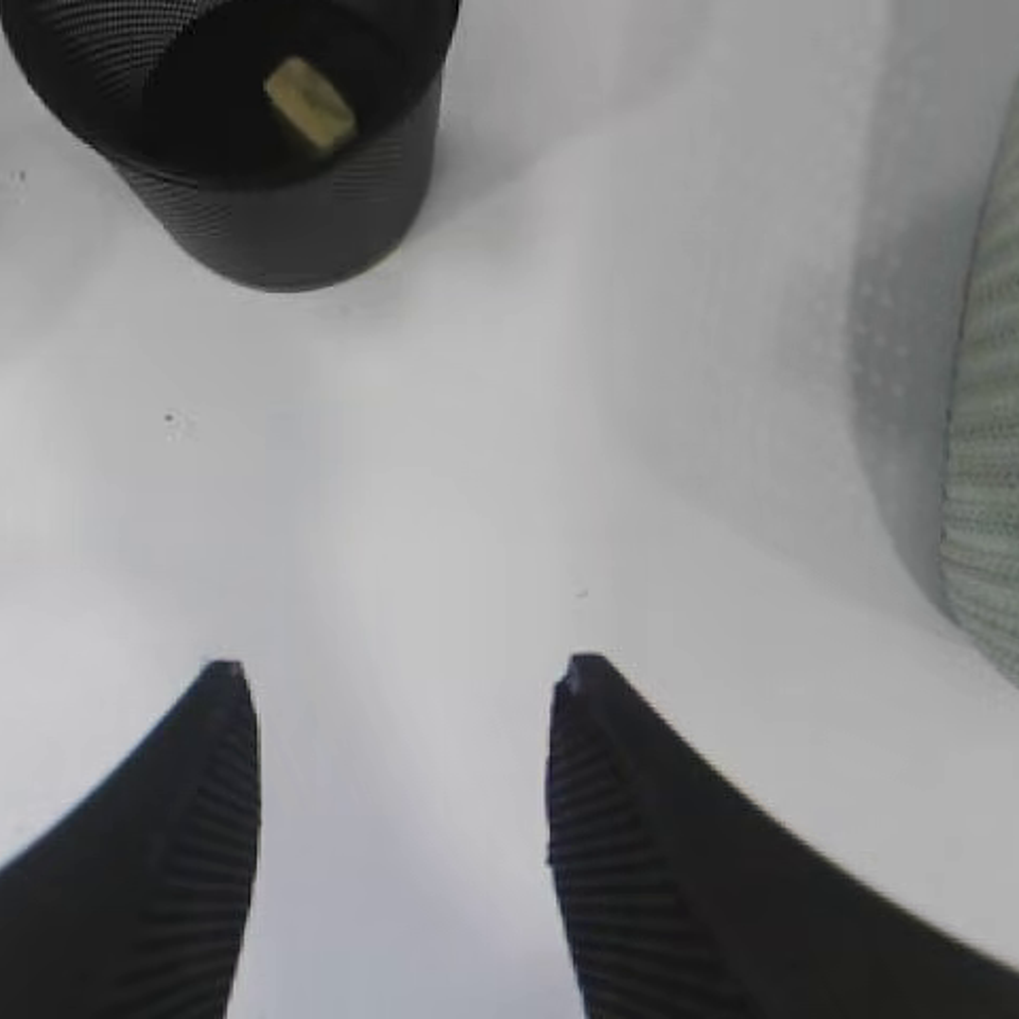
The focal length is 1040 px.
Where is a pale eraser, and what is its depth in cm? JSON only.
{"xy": [308, 105], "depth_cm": 25.1}
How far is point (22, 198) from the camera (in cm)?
28.3
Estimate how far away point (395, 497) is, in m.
0.283
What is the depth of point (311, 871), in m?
0.282
